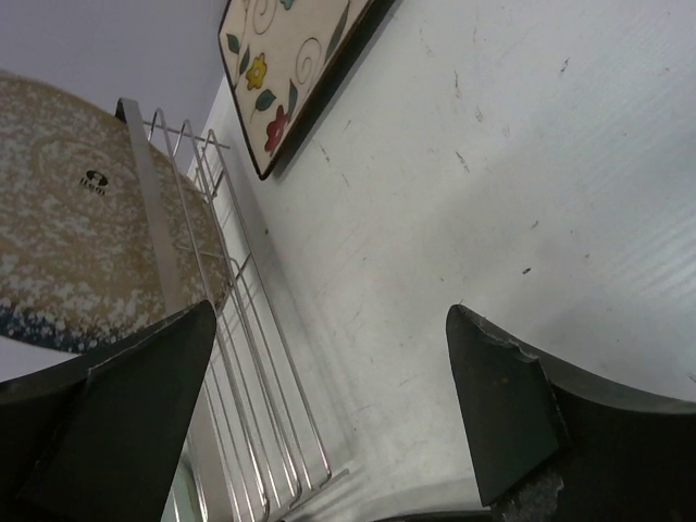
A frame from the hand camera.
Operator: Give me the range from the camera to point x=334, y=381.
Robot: 322 millimetres
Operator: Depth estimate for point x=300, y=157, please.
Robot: 359 millimetres
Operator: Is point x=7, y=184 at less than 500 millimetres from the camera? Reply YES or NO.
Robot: YES
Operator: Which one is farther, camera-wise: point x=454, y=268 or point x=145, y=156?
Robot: point x=145, y=156
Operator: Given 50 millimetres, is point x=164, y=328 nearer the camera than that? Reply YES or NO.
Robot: NO
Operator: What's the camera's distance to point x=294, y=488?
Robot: 364 millimetres
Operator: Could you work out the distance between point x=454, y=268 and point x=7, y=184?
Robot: 281 millimetres
